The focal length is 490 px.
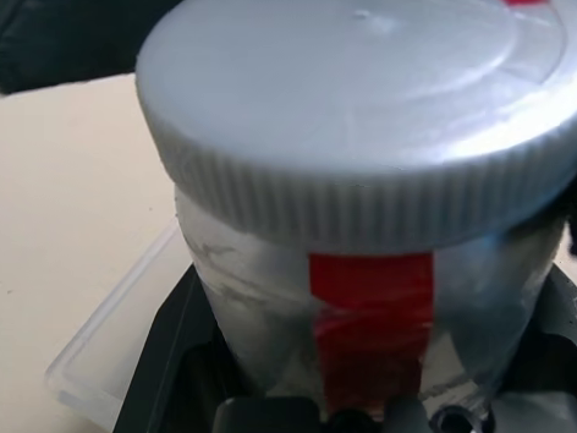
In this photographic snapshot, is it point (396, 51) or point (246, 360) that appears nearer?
point (396, 51)

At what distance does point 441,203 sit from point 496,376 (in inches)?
1.91

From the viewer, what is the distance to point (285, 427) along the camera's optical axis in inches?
2.44

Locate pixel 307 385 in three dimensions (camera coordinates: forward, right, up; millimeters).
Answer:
(76, 3, -26)

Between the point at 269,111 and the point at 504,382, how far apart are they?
6.8cm

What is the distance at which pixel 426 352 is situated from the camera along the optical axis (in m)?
0.067

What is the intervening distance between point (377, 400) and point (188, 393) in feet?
0.100

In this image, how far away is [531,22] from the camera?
0.190 ft

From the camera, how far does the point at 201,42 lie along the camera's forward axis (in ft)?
0.206

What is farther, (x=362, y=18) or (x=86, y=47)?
(x=86, y=47)

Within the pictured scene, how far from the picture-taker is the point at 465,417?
0.195 feet

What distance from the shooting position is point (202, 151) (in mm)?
52

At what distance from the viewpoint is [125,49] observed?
0.095 metres

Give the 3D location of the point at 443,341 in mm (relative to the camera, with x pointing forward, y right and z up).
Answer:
(66, 21, -17)

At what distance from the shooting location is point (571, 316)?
78 millimetres

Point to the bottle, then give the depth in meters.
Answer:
(374,302), 0.060 meters

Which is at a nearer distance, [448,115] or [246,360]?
[448,115]
